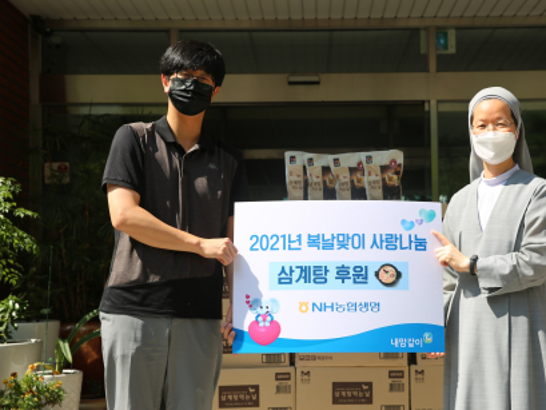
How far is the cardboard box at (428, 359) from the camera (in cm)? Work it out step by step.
Opposite edges: (416, 358), (444, 358)
Actual size ≈ 16.0 cm
Apparent size = 444 - 416 = 28 px
Focal length ≈ 560 px
Depth = focal length * actual size / apparent size = 560 * 16.0 / 28 = 320.0 cm
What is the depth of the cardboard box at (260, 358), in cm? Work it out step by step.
Opposite edges: (222, 353), (290, 355)
Actual size ≈ 39.4 cm
Apparent size = sqrt((290 - 222)^2 + (355 - 353)^2) = 68 px
Depth = focal length * actual size / apparent size = 560 * 39.4 / 68 = 324.5 cm
